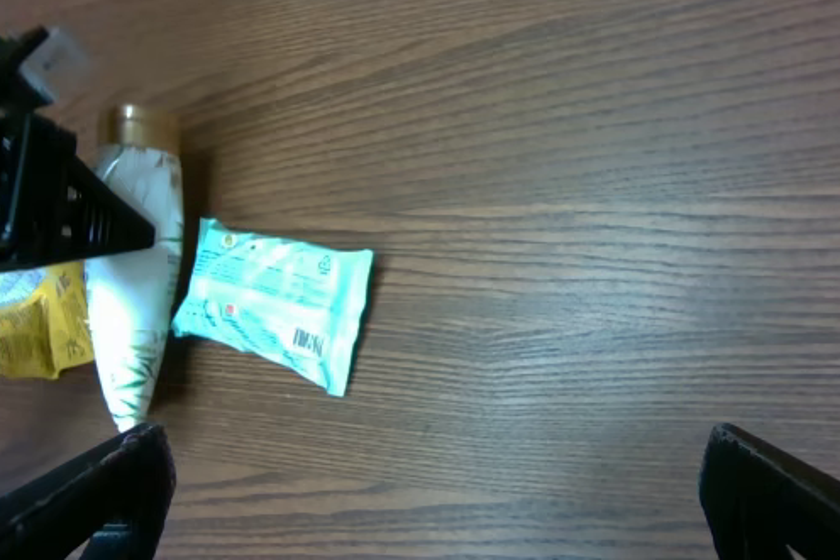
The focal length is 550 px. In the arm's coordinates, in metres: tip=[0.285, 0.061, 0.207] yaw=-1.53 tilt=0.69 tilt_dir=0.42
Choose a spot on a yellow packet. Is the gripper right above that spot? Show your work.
Yellow packet: pixel (11, 315)
Spot straight below the gripper: (549, 394)
Error right in the picture: about -0.385 m
Error up in the picture: about 0.048 m
Picture right, in the arm's axes = (cos(yaw), sin(yaw)) = (cos(-1.53), sin(-1.53)) = (0.041, -0.999)
Picture up, in the arm's axes = (-sin(yaw), cos(yaw)) = (0.999, 0.041)
Move = error right * picture right + error up * picture up = -0.385 * (0.041, -0.999) + 0.048 * (0.999, 0.041) = (0.032, 0.387) m
Target = tip + move = (0.285, 0.061) + (0.032, 0.387) = (0.317, 0.448) m
Distance to move = sqrt(0.032^2 + 0.387^2) = 0.388 m
Lined up (within 0.02 m)? 0.388 >= 0.02, so no
